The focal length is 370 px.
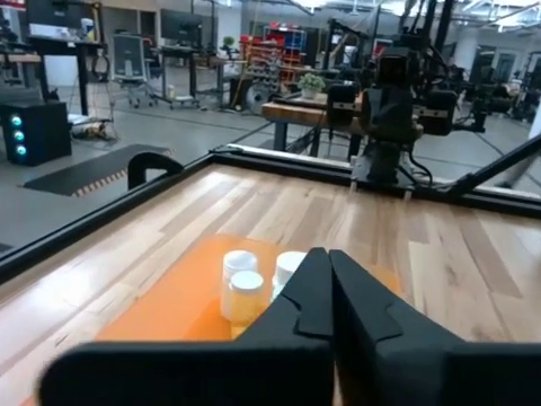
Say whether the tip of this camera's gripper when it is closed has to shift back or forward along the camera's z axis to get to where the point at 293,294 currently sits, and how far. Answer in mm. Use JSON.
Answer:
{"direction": "back", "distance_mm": 32}

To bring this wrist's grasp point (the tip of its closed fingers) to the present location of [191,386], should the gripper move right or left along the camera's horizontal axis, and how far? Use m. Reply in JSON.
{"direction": "left", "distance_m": 0.026}

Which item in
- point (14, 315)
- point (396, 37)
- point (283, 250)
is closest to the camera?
point (14, 315)

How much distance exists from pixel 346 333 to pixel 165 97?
516.7cm

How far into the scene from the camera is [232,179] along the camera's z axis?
0.72 meters

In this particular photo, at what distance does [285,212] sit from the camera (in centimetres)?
59.1

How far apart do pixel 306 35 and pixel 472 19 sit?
1.71 metres

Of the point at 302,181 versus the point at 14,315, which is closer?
the point at 14,315

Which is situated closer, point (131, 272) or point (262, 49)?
point (131, 272)

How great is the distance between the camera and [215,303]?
36.9 centimetres

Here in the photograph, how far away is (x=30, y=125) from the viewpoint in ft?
9.78

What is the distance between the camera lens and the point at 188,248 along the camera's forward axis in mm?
467

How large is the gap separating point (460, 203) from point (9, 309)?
0.70 metres

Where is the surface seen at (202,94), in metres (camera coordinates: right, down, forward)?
(-0.885, -1.427, 4.880)

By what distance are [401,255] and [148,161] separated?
0.47 metres

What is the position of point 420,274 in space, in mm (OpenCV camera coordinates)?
(190, 90, 445)

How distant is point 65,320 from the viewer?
1.099 feet

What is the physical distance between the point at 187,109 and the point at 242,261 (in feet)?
15.72

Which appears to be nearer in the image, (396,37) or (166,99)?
(396,37)

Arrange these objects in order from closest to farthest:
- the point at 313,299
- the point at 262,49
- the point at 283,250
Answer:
the point at 313,299 < the point at 283,250 < the point at 262,49

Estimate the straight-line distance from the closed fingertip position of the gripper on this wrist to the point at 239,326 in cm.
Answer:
24.7

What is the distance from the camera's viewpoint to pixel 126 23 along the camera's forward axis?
4.46m

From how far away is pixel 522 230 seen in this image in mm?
595

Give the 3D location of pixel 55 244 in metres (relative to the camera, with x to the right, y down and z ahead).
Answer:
(-0.246, 0.048, 0.436)

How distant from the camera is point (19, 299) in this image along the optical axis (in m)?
0.36

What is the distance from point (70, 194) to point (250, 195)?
2309 mm

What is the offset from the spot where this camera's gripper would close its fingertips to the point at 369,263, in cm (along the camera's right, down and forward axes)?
(11.0, 5.8, 35.5)
